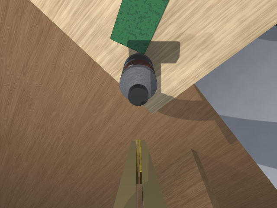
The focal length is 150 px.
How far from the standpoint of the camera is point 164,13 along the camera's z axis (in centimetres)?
27.6

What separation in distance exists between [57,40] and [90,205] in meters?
2.162

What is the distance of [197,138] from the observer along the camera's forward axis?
1.408 m

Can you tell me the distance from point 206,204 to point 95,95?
115.3 centimetres

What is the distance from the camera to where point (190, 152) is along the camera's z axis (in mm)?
1457

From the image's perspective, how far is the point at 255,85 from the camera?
54.7 centimetres

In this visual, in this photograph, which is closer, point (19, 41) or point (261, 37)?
point (261, 37)

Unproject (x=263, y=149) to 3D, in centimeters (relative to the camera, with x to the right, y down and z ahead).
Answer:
(35.5, 12.9, 42.4)

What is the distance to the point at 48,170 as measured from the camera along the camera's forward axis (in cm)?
166.8

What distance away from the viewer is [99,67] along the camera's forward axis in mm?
1051

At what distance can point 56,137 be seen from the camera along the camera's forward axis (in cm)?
140.2

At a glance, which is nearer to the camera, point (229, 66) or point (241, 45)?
point (241, 45)

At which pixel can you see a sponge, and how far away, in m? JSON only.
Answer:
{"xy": [138, 23], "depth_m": 0.256}

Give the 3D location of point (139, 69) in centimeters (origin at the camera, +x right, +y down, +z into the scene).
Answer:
(0.2, -5.5, 23.3)

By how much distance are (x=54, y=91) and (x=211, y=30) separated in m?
1.174

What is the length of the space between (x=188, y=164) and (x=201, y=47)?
4.347ft

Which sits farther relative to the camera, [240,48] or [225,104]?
[225,104]

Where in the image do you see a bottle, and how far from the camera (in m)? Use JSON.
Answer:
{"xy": [138, 79], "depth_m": 0.226}

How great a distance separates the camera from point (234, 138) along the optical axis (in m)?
1.404
